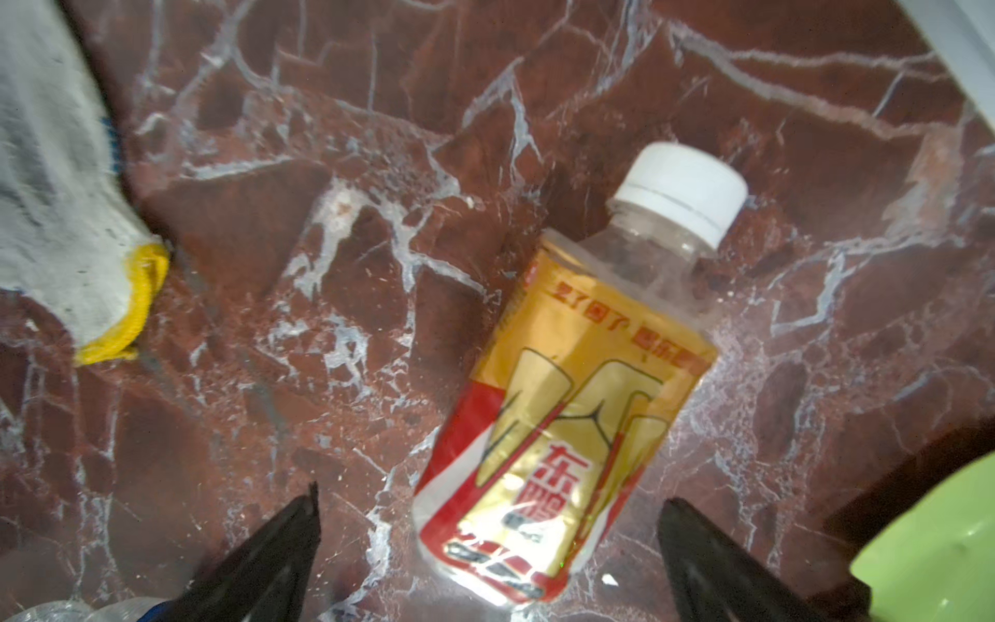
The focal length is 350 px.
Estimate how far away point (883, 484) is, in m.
0.137
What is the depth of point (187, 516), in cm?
19.8
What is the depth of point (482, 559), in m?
0.097
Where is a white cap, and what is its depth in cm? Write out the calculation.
Pixel: (679, 182)
Edges: (631, 167), (737, 212)
Size in the image = √((737 − 631)² + (212 − 167)²) = 115 px
Physical size ≈ 3.0 cm
Depth = focal length × physical size / size in the image = 350 × 3.0 / 115 = 9.1 cm
